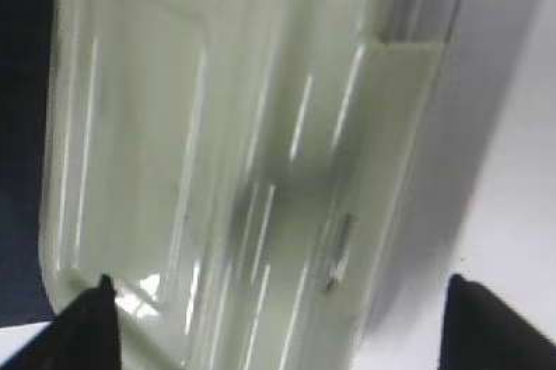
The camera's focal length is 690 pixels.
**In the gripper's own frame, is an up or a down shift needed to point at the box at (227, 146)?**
up

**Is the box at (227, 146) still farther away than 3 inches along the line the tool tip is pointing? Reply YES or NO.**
NO

